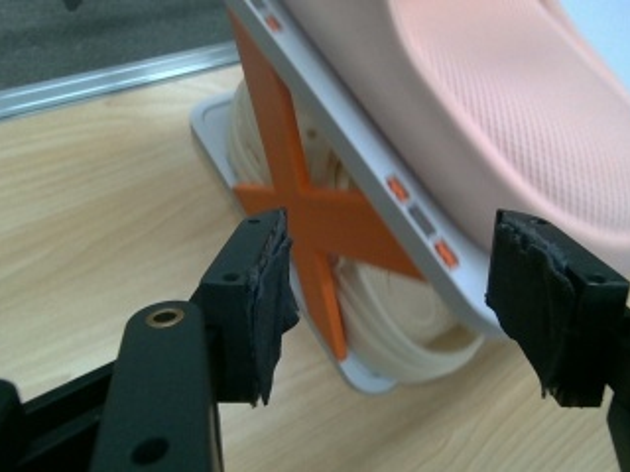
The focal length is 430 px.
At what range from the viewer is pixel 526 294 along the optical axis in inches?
3.29

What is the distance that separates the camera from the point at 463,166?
128mm

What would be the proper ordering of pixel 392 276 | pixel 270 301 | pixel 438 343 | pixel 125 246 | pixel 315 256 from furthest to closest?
pixel 125 246 > pixel 392 276 > pixel 438 343 > pixel 315 256 > pixel 270 301

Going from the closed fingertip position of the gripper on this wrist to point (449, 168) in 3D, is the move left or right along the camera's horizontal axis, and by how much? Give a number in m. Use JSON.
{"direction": "right", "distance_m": 0.023}

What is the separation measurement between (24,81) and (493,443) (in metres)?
1.317

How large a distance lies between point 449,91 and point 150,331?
108mm

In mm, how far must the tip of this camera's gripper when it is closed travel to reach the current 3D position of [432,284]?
36

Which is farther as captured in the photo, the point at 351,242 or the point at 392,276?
the point at 392,276

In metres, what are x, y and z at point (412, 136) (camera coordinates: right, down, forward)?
(0.031, -0.032, 0.134)

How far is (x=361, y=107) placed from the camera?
0.499 ft

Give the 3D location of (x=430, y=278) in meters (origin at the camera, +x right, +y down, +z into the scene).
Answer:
(0.038, 0.014, 0.137)

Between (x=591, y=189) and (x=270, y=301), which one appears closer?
(x=270, y=301)

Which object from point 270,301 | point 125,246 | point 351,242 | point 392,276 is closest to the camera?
point 270,301

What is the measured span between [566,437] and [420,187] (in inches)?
9.85

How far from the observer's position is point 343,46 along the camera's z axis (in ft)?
0.477

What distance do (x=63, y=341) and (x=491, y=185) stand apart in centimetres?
25.7

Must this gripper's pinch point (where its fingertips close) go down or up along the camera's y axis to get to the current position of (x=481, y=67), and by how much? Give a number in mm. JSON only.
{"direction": "up", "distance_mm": 58}

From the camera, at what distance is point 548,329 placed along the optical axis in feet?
0.251

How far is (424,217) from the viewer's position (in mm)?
137

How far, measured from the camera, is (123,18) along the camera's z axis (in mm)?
1273

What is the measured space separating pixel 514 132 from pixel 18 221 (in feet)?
0.998

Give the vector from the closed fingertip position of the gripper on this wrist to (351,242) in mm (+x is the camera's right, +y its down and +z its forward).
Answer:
(-3, 1, 73)

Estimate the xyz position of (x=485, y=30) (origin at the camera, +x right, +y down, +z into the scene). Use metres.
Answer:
(0.061, -0.074, 0.148)

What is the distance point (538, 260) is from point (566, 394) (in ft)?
0.082

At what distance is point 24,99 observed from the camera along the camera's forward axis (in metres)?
1.109

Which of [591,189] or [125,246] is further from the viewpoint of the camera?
[125,246]

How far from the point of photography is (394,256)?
15.9cm
